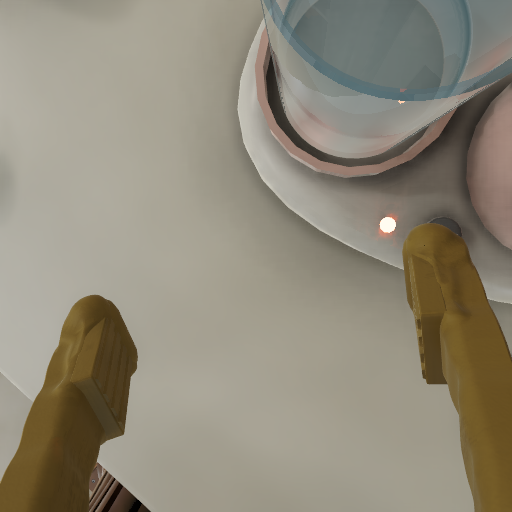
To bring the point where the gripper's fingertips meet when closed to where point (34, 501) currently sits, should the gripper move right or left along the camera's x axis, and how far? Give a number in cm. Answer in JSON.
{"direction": "left", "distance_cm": 4.2}

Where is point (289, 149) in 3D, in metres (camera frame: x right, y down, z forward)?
(0.012, -0.039, 0.153)

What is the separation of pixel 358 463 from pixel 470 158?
6.69 inches

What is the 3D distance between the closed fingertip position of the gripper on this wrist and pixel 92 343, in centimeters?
5.2

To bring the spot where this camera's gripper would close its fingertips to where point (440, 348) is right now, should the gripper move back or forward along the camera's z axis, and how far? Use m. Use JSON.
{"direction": "back", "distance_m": 0.040}

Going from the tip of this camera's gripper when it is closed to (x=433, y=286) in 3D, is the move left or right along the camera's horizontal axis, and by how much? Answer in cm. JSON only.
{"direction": "right", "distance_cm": 4.1}

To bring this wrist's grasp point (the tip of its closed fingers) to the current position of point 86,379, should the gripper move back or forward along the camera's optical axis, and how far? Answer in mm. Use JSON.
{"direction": "back", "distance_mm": 33}

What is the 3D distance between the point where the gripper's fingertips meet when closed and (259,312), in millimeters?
92

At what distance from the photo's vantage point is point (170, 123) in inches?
8.62

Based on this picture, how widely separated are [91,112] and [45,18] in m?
0.054

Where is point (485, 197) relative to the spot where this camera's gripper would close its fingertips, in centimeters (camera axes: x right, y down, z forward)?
(7.9, -3.5, 1.0)

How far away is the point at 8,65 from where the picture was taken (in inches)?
8.86

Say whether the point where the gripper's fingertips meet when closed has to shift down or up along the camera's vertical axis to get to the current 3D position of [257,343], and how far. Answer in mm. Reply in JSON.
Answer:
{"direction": "down", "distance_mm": 34}

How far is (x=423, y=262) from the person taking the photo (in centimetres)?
11.0

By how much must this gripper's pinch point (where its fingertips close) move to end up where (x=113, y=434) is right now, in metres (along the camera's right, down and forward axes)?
(-0.039, 0.033, -0.025)

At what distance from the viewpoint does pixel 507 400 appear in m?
0.069

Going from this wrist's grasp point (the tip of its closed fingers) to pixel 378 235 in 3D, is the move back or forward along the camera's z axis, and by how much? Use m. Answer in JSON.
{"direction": "forward", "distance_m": 0.031}

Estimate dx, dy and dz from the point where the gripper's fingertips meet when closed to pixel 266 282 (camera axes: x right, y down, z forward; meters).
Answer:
(0.004, 0.000, 0.088)

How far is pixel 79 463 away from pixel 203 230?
0.144 m

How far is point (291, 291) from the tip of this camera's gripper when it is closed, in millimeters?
89
